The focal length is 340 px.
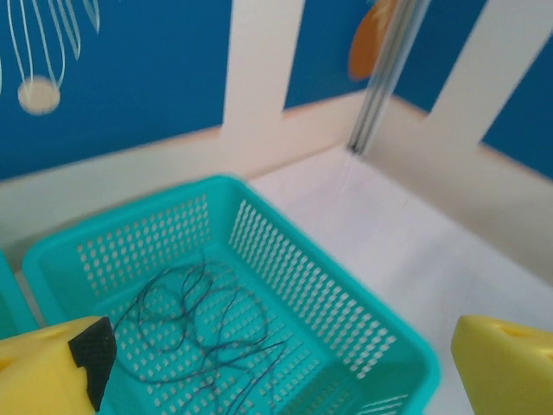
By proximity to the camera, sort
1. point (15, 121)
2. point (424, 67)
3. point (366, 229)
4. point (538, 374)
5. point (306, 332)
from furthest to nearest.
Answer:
point (424, 67) > point (366, 229) > point (306, 332) > point (15, 121) > point (538, 374)

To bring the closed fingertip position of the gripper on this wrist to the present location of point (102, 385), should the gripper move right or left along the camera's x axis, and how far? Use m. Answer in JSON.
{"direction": "left", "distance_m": 0.048}

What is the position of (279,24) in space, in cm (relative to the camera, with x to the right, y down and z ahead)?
(0.4, -25.6, 47.5)

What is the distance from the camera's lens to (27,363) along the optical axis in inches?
2.66

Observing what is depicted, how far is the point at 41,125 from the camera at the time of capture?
13.78 inches

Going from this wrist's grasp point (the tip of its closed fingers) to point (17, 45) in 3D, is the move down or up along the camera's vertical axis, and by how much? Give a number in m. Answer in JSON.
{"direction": "up", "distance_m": 0.178}

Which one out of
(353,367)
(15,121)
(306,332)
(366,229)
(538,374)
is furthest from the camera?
(366,229)

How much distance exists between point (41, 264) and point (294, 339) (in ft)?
0.932

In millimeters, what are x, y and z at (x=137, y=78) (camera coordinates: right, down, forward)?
(-160, -148, 388)

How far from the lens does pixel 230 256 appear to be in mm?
486

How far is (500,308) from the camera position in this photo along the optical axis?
0.512 m

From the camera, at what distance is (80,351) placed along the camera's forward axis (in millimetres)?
81

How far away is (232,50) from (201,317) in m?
0.346

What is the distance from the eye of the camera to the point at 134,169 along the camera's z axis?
45.8 cm

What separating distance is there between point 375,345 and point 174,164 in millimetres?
359

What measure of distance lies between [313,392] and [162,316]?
195 millimetres

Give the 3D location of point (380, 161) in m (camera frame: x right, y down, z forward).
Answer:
(0.248, -0.110, 0.814)

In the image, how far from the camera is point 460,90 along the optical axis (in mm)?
631

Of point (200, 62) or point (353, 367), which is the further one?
point (200, 62)

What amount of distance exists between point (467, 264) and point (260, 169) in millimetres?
400

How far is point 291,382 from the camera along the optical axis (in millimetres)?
375

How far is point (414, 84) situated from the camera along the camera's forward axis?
0.691 metres

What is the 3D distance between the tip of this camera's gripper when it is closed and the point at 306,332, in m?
0.348

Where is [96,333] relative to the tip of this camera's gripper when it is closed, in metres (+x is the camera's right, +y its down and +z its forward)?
(-0.048, -0.002, -0.006)

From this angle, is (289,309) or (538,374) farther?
(289,309)

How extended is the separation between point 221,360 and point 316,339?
0.378 feet
